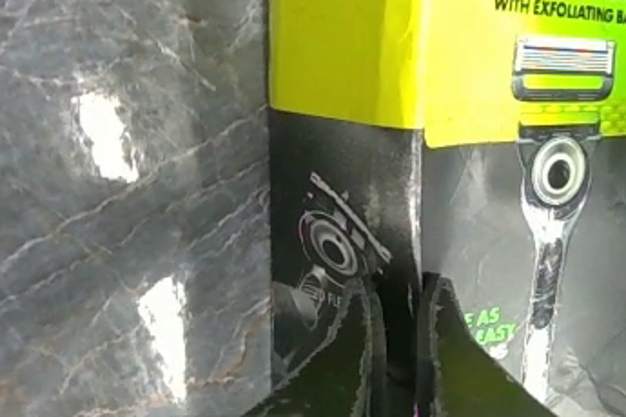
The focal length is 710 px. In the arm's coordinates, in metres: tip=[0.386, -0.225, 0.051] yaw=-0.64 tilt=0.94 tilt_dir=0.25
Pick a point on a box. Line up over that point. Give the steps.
Box: pixel (479, 40)
Spot straight below the gripper: (298, 256)
Error right in the image: about 0.010 m
Error up in the image: about 0.052 m
Image right, in the arm's axes = (cos(yaw), sin(yaw)) = (cos(-0.64), sin(-0.64)) = (0.802, -0.597)
Image up, in the arm's axes = (-sin(yaw), cos(yaw)) = (0.597, 0.802)
Move = error right * image right + error up * image up = 0.010 * (0.802, -0.597) + 0.052 * (0.597, 0.802) = (0.039, 0.036) m
New position = tip + move = (0.386, -0.225) + (0.039, 0.036) = (0.425, -0.189) m
Distance to move = sqrt(0.039^2 + 0.036^2) = 0.053 m
Lined up to begin with (within 0.02 m)? 0.053 >= 0.02, so no
